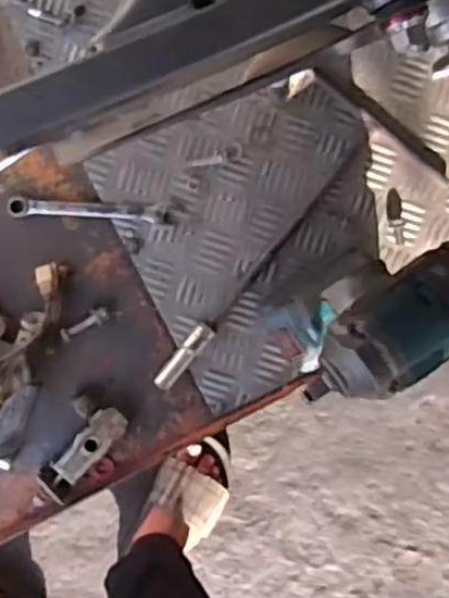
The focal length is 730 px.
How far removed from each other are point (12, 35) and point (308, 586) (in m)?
0.918

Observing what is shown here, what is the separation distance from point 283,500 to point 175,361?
0.548 meters

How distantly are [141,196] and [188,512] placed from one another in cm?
57.6

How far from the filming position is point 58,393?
699 mm

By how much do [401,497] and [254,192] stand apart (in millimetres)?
675

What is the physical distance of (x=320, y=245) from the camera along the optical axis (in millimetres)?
702

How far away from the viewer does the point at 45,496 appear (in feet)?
2.289

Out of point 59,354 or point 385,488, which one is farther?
point 385,488

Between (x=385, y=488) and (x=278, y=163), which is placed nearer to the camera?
(x=278, y=163)

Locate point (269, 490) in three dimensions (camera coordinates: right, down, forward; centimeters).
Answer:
(6.9, 30.4, 117.1)

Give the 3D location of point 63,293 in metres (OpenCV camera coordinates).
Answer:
(-0.156, -0.006, 0.698)

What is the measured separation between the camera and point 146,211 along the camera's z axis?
0.695 meters

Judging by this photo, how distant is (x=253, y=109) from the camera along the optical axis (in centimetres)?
69.7

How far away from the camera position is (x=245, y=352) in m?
0.720

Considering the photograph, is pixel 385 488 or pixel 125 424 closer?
pixel 125 424

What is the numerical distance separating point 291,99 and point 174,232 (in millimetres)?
167

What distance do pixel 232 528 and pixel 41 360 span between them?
0.599 meters

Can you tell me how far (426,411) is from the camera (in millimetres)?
1218

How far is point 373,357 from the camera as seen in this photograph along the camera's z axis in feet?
1.521

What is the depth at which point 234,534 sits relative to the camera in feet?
3.838

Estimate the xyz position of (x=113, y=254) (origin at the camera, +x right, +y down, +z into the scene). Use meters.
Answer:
(-0.107, -0.042, 0.696)
